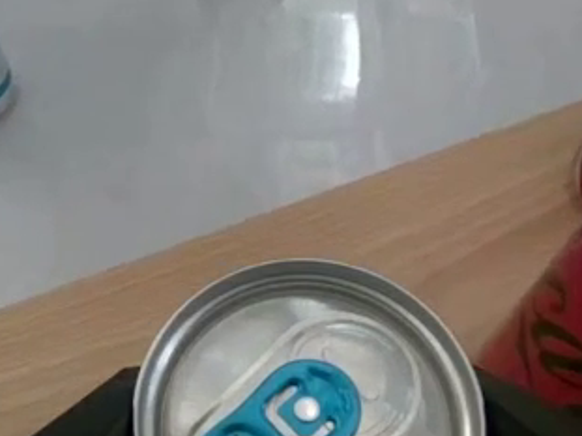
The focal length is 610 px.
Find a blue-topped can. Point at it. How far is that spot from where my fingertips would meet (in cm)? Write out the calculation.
Where the fingertips would meet: at (300, 407), depth ≈ 10.9 cm
Blue-topped can: at (309, 405), depth ≈ 8.9 cm
Ahead = object depth - fingertip depth = 8.9 - 10.9 = -2.0 cm
Right of the fingertips ≈ -0.1 cm
Down from the fingertips ≈ -0.4 cm
Distance = √(ahead² + right² + down²) = √((-2.0)² + (-0.1)² + (-0.4)²) = 2.0 cm
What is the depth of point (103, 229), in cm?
33.0
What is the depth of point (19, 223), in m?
0.334
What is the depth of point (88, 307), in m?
0.253
